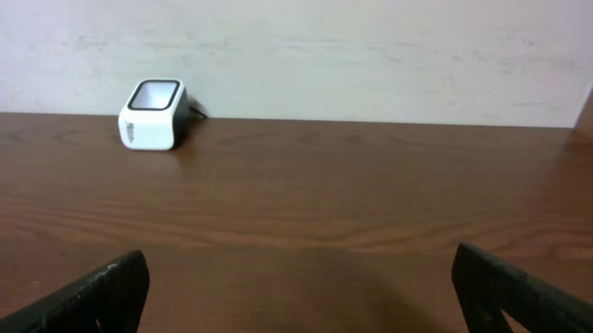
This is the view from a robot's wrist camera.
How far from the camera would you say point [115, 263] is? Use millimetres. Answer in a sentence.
Point [115, 263] sits 81 mm from the camera.

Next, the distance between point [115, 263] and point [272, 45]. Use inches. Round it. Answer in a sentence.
The distance from point [115, 263] to point [272, 45] is 20 in.

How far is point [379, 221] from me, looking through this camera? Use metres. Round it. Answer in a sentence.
In camera coordinates, point [379, 221] has a depth of 0.36 m.

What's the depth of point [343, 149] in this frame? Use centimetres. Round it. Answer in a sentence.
In this image, the depth of point [343, 149] is roughly 51 cm.

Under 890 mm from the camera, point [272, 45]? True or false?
true

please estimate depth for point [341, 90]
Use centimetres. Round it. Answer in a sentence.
From the viewpoint of this photo, point [341, 90] is 58 cm away.

